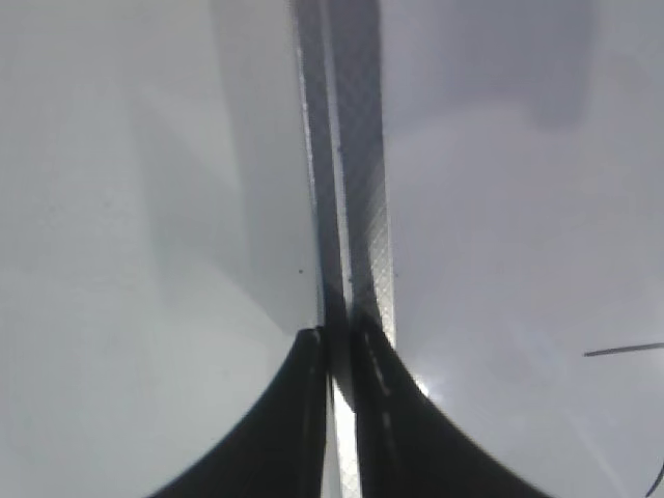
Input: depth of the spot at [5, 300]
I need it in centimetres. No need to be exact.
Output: 13
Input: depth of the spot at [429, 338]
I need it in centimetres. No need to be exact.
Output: 14
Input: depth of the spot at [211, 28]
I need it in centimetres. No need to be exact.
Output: 11
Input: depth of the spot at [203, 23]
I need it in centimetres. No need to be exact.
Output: 11
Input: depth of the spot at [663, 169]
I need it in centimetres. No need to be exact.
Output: 13
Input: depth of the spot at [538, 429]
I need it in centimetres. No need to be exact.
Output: 16
